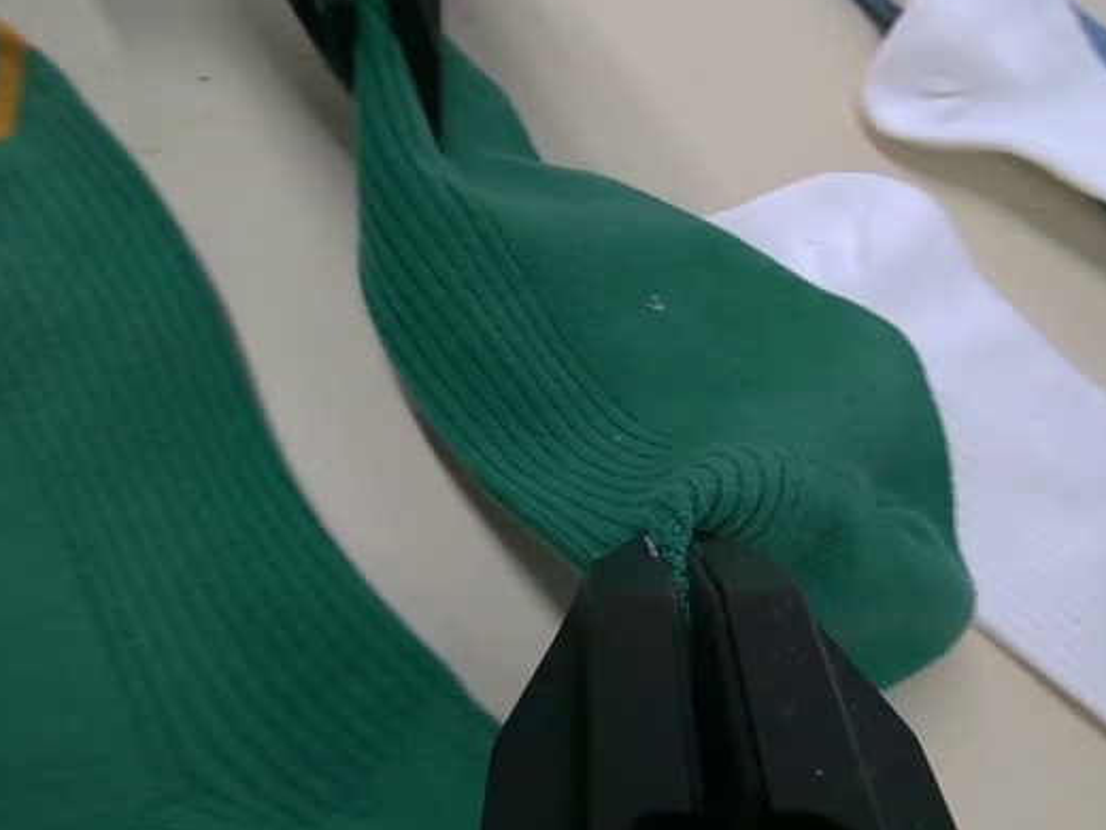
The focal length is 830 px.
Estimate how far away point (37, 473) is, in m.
0.135
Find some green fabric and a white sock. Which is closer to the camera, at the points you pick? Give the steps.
Green fabric: at (626, 371), depth ≈ 15.3 cm
White sock: at (1094, 520), depth ≈ 17.9 cm
Compare the depths: 15.3 < 17.9
Closer: green fabric
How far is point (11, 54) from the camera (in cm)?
16.6
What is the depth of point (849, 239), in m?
0.193
